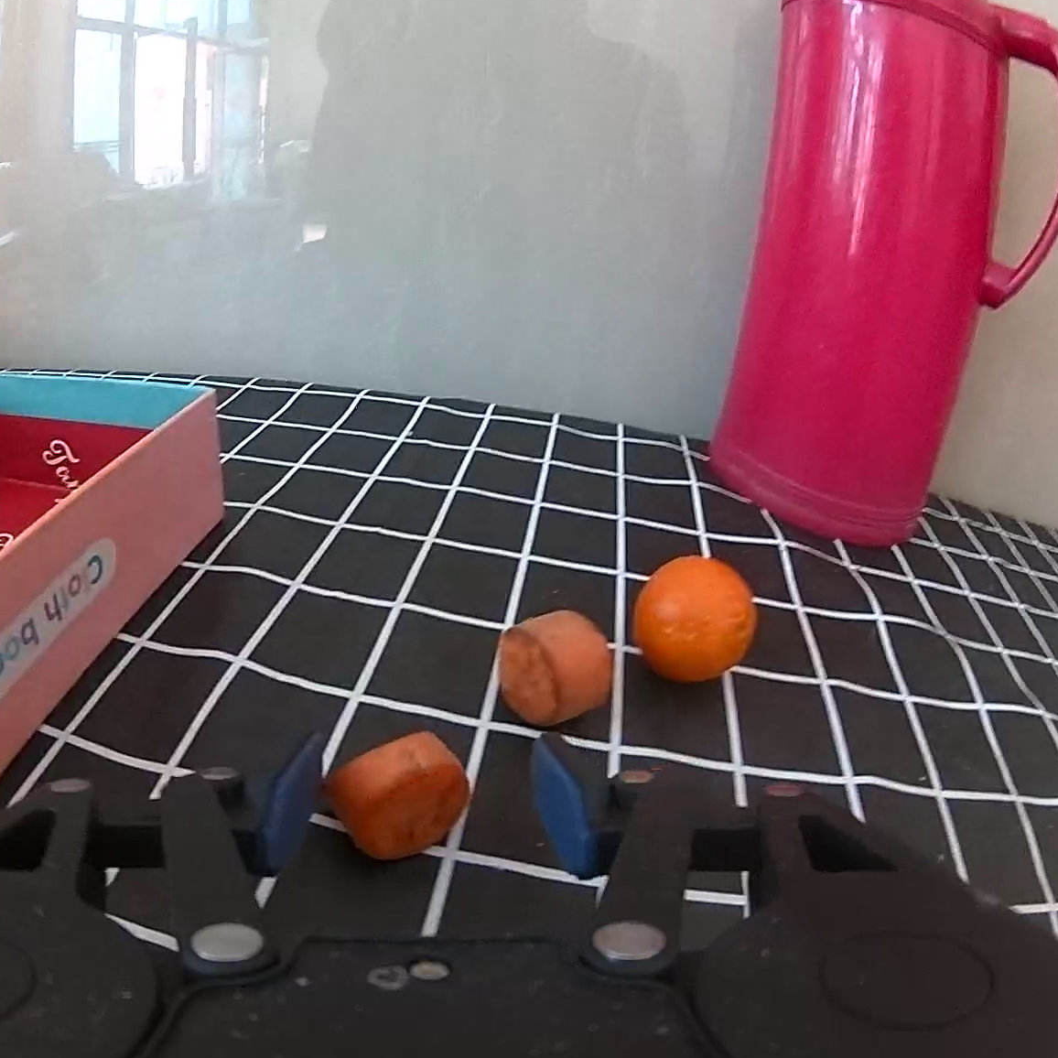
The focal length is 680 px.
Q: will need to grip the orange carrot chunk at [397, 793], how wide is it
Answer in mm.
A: 29
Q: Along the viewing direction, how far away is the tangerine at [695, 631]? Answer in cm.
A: 19.2
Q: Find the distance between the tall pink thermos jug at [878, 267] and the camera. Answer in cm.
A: 23.8
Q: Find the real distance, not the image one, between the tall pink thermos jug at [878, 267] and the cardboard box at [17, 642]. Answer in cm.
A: 36.2
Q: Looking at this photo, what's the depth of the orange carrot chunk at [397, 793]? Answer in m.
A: 0.140
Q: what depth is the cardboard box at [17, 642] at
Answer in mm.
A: 159
